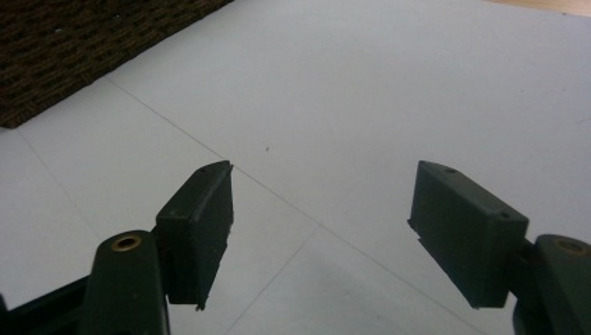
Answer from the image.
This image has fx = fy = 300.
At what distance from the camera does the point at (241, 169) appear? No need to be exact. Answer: About 0.21 metres.
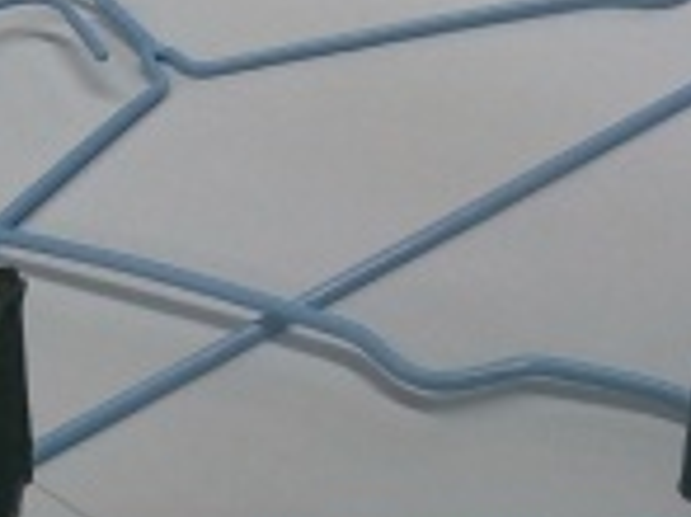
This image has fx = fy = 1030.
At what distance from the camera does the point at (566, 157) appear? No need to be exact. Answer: About 0.27 metres.
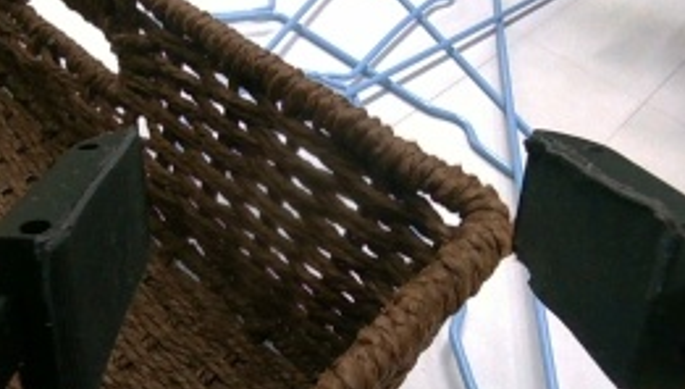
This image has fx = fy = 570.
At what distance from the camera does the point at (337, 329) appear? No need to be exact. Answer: About 0.19 metres.
